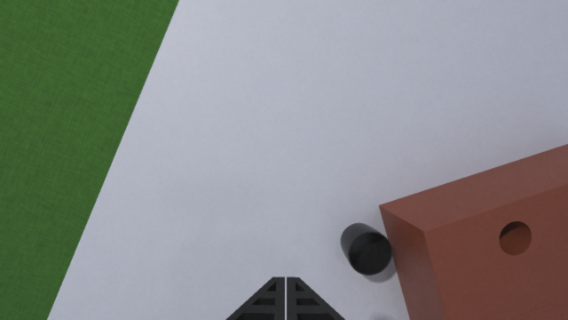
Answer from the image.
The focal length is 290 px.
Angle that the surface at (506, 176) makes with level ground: 90 deg
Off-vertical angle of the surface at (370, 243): 90 deg
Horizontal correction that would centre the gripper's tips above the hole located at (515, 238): 16.7 centimeters
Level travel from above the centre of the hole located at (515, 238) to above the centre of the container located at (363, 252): 9.0 centimeters
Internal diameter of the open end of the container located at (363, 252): 3.6 centimeters
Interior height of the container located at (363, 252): 2.4 centimeters
